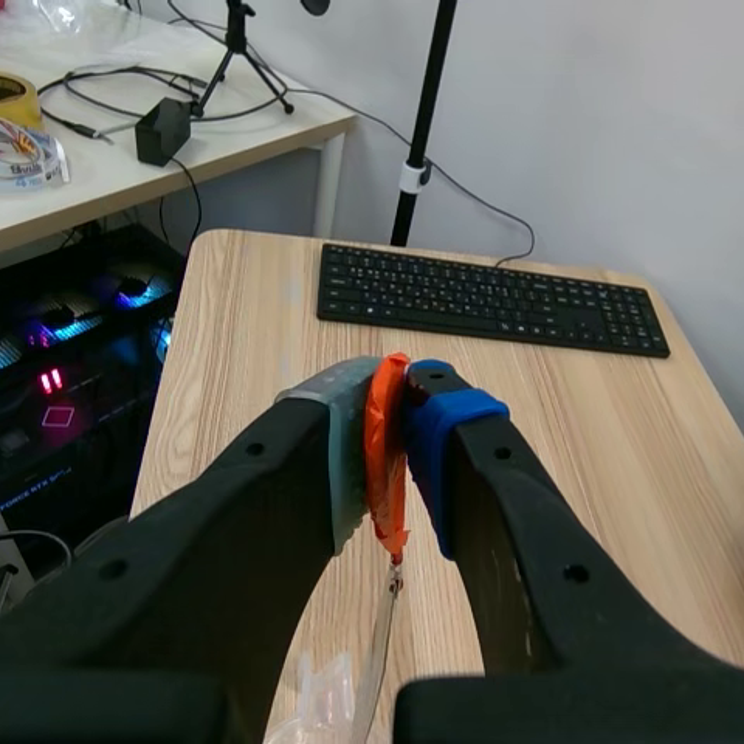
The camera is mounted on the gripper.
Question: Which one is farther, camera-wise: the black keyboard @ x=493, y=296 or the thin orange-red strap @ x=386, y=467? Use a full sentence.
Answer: Between the black keyboard @ x=493, y=296 and the thin orange-red strap @ x=386, y=467, the greater distance from the camera belongs to the black keyboard.

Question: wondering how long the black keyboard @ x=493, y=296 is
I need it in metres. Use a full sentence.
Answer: The estimate for the length of the black keyboard @ x=493, y=296 is 0.411 metres.

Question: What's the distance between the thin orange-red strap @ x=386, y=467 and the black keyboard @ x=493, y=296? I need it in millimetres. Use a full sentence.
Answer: The distance separating the thin orange-red strap @ x=386, y=467 and the black keyboard @ x=493, y=296 is roughly 597 millimetres.

